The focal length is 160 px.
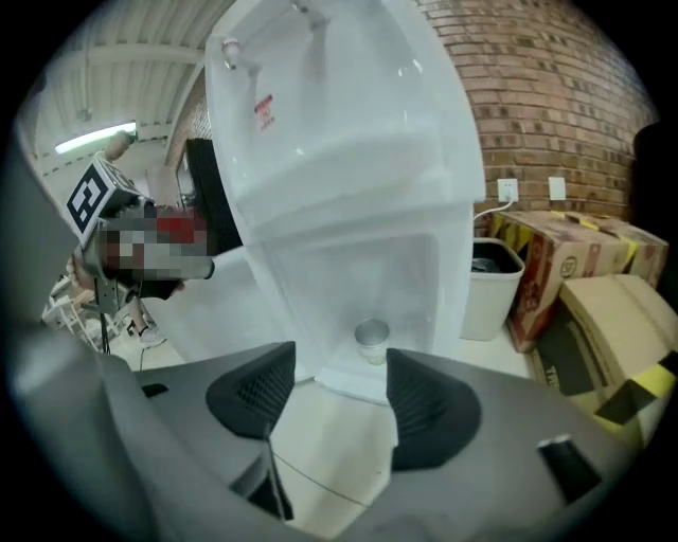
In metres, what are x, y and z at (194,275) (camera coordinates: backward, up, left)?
(-0.130, -0.007, 0.149)

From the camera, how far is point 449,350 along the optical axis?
0.206 m

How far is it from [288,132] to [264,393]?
0.237 metres

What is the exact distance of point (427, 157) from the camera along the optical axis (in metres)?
0.097

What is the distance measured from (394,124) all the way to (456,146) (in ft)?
0.184

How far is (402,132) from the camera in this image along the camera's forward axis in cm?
10.4

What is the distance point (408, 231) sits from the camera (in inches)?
6.32

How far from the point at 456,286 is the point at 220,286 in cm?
35.6

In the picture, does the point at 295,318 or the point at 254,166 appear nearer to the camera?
the point at 254,166

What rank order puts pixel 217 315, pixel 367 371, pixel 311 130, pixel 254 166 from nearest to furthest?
pixel 311 130 < pixel 254 166 < pixel 217 315 < pixel 367 371

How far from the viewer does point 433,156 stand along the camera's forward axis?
9.3 cm

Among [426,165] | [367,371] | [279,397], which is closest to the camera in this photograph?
[279,397]

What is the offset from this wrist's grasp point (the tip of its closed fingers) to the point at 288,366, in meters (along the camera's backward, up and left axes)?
(0.019, -0.007, 0.025)

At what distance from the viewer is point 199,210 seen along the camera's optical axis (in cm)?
62.2

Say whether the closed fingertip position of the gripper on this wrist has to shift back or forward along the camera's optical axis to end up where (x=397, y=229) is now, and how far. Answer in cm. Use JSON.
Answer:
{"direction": "forward", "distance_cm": 5.7}

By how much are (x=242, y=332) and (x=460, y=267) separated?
376 mm

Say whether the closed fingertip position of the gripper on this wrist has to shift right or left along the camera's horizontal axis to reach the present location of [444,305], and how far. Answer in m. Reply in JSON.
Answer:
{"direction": "right", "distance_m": 0.142}

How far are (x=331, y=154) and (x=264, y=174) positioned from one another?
0.335ft

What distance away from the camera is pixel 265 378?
6.6 centimetres

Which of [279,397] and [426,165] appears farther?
[426,165]

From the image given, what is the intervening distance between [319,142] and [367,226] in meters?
0.105

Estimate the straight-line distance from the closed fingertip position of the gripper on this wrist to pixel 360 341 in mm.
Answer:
221

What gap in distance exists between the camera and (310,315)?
0.307 metres

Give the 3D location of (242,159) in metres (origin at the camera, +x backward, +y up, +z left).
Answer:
(-0.175, 0.153, 0.136)

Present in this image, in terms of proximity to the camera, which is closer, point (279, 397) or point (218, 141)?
point (279, 397)

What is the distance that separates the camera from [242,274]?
0.804 ft

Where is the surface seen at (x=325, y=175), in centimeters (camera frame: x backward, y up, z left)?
(-15.2, 9.8, 1.5)
